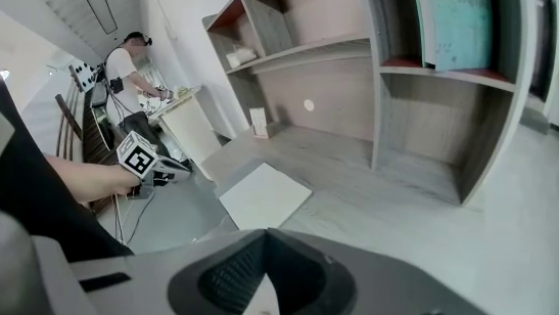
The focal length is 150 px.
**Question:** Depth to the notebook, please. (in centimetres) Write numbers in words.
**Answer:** Forty-six centimetres.

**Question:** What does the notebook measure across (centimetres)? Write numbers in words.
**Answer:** Twenty-one centimetres.

